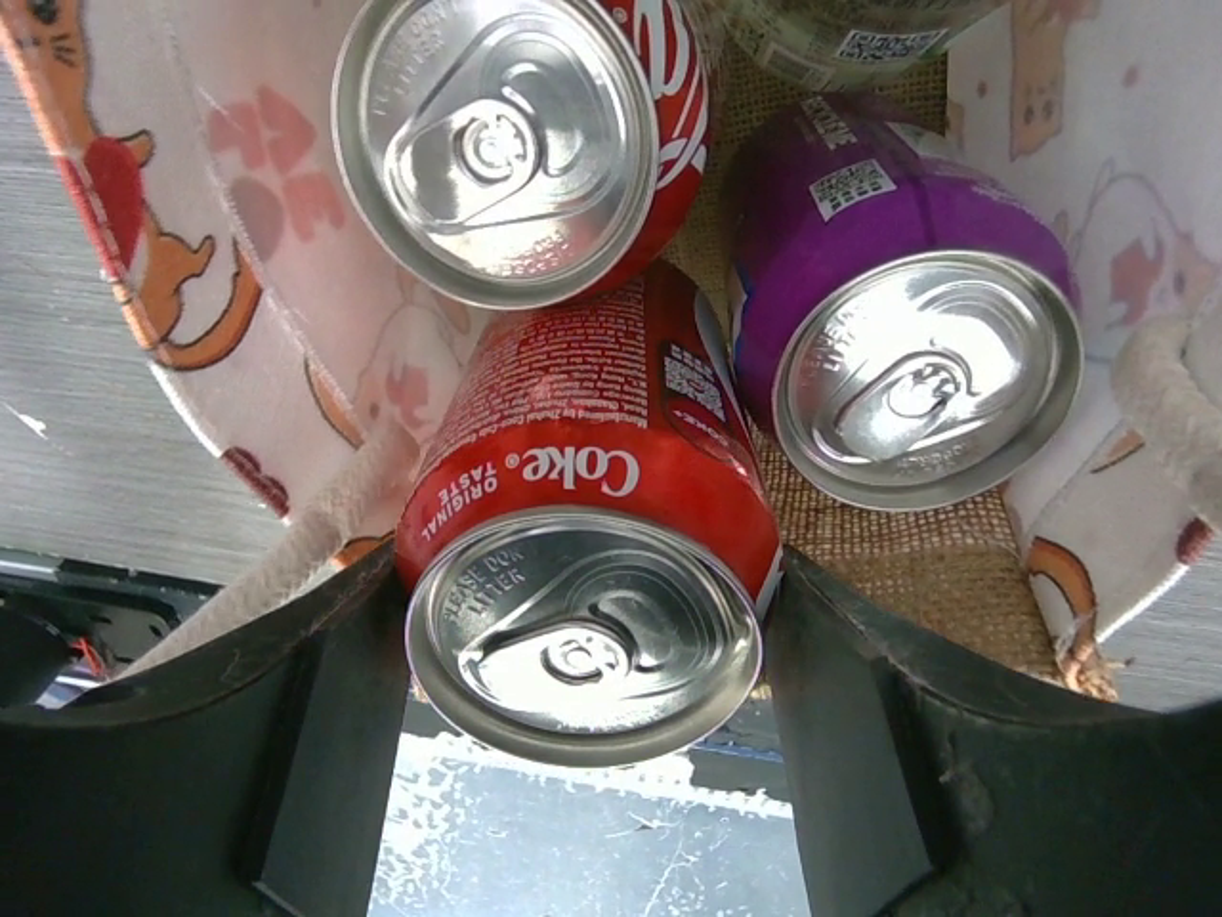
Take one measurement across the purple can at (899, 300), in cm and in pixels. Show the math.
Real size ~ 6.0 cm
Edge pixels: (733, 311), (1074, 289)
Size in the image = sqrt((1074 - 733)**2 + (311 - 289)**2) = 342 px
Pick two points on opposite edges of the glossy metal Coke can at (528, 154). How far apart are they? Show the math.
Real size ~ 6.2 cm
Edge pixels: (338, 154), (707, 154)
Size in the image = 707 - 338 = 369 px
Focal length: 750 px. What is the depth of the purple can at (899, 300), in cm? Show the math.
Depth = focal length * real size / size in the image = 750 * 6.0 / 342 = 13.2 cm
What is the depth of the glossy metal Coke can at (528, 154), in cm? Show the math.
Depth = focal length * real size / size in the image = 750 * 6.2 / 369 = 12.6 cm
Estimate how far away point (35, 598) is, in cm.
42.9
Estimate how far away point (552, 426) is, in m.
0.111
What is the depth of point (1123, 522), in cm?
11.9
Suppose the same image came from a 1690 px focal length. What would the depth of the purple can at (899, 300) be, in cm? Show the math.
Depth = focal length * real size / size in the image = 1690 * 6.0 / 342 = 29.6 cm
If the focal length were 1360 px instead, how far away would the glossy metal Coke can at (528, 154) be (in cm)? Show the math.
Depth = focal length * real size / size in the image = 1360 * 6.2 / 369 = 22.9 cm
